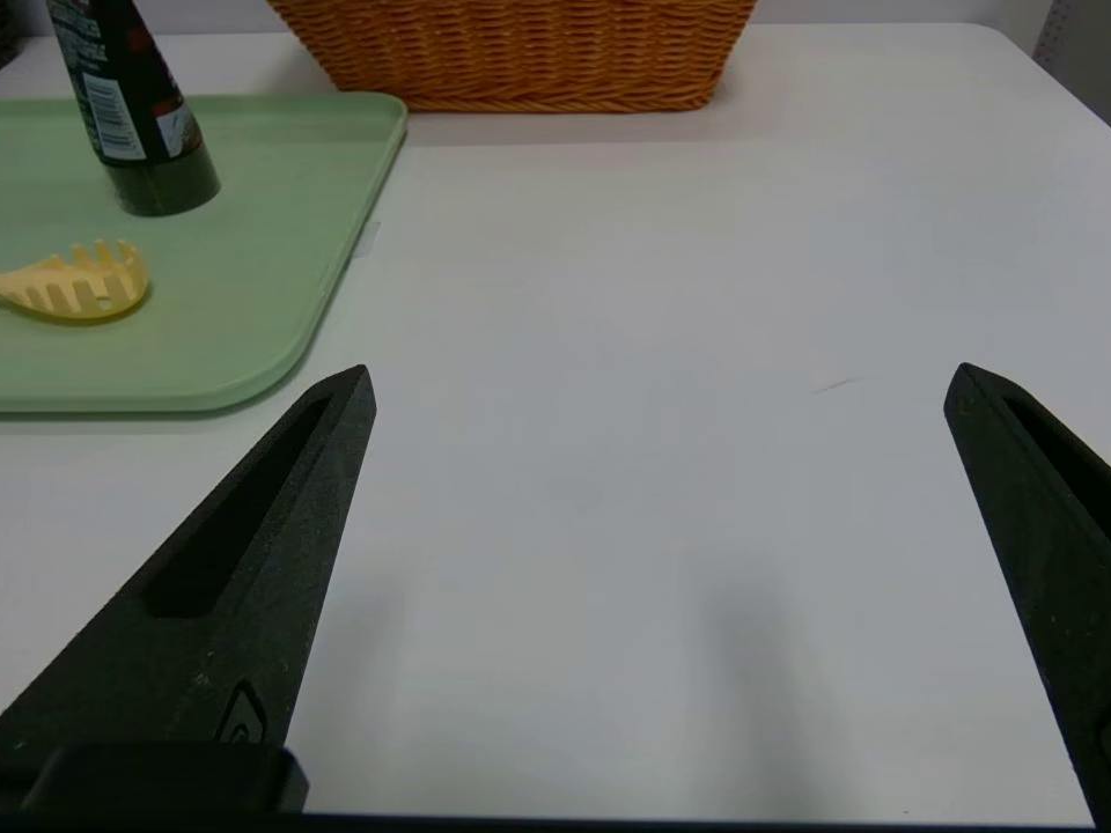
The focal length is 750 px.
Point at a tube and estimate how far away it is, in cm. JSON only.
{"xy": [131, 102], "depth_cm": 32.7}
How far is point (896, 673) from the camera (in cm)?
19.2
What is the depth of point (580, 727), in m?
0.183
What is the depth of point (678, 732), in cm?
18.2
